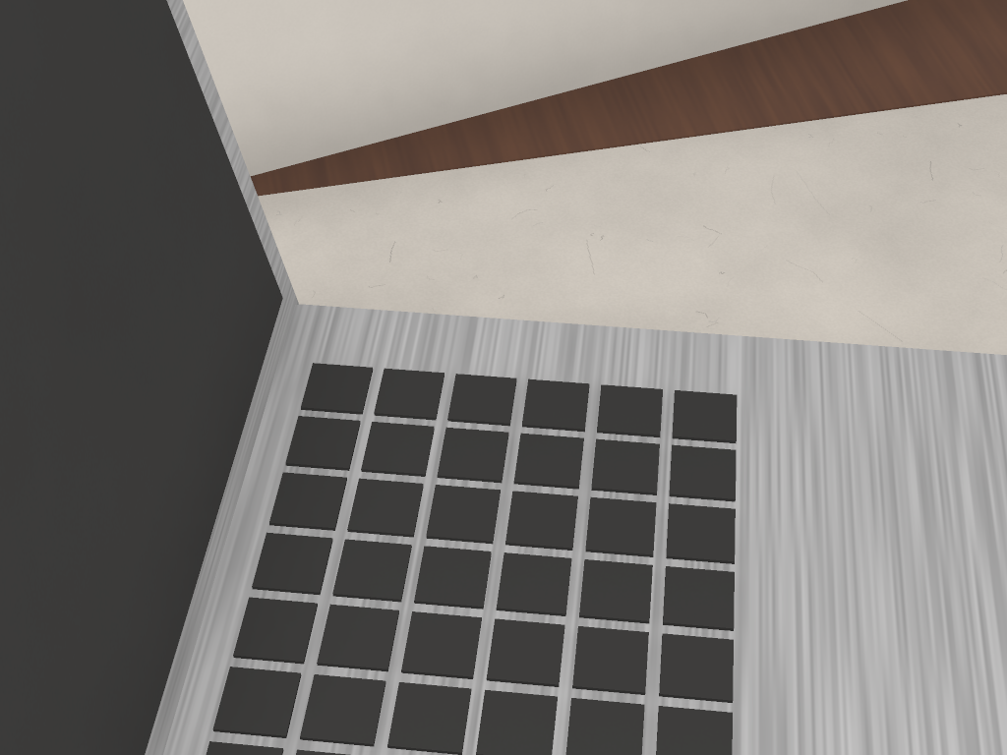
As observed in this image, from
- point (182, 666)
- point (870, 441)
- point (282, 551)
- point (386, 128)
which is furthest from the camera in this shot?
point (386, 128)

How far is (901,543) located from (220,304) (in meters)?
0.172

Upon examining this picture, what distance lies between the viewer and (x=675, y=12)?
518 mm

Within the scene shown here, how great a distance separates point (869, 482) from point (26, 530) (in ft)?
0.669

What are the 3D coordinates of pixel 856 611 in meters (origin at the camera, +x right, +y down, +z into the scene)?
(0.081, 0.054, 0.363)

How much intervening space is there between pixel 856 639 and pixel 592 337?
0.112 meters

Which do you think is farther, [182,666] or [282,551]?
[282,551]

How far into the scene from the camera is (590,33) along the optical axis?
20.05 inches

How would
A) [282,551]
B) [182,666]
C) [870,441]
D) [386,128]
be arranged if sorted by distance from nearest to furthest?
[182,666] → [282,551] → [870,441] → [386,128]

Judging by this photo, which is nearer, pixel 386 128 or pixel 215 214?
pixel 215 214

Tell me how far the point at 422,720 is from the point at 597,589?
5.2 cm

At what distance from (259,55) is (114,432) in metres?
0.175

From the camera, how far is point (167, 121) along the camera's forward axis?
358 mm

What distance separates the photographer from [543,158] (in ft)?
1.635

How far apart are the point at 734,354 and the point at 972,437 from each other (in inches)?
2.53

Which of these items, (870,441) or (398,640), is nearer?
(398,640)

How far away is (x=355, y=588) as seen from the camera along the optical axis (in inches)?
14.48

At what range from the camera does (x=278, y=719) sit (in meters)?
0.344

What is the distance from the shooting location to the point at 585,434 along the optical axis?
0.402 m

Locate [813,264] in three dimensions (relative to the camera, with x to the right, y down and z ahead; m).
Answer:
(0.090, -0.033, 0.463)

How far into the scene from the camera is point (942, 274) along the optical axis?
0.460 metres

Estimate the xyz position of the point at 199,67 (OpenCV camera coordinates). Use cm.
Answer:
(-7.2, -7.4, 37.8)

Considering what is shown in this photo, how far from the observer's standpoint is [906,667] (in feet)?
1.158
